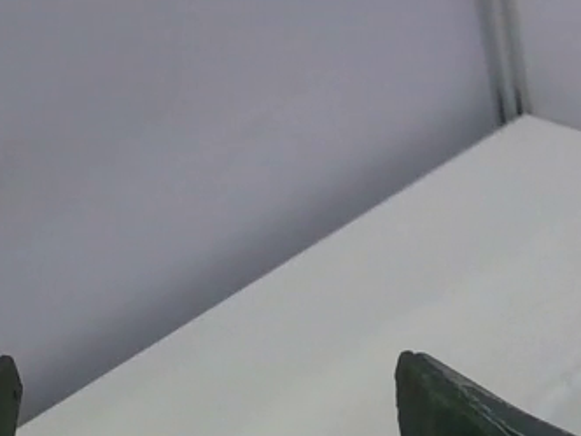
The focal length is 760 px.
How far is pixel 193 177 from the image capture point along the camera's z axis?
0.790m

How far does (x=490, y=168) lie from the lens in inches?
34.02

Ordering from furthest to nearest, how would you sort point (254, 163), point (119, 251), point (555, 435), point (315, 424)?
point (254, 163), point (119, 251), point (315, 424), point (555, 435)

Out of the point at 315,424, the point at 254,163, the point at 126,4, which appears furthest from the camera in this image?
the point at 254,163

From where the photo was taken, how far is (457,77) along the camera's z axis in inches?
36.54

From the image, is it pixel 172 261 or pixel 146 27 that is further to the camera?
pixel 172 261

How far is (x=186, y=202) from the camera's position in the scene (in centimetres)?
79.6

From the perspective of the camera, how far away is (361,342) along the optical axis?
2.280 ft

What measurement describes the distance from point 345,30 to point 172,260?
304mm

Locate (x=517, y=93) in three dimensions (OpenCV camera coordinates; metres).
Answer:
(0.268, -0.147, 0.957)

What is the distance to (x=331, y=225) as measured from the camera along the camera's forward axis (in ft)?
2.979

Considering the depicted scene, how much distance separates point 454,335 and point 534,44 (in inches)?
15.79

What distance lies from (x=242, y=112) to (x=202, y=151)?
0.058 metres

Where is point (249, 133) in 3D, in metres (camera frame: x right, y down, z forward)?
(-0.046, -0.087, 0.809)

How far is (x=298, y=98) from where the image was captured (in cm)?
82.5

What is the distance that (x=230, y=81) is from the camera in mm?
776

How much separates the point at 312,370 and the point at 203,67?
314 mm

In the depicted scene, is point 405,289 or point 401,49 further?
point 401,49

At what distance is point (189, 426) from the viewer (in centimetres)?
66.3

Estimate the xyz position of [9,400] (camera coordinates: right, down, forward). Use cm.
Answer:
(-5.3, 3.4, 13.5)

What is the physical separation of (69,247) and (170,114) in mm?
167

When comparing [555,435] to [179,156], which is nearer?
[555,435]

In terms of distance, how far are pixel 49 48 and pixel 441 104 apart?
0.469m
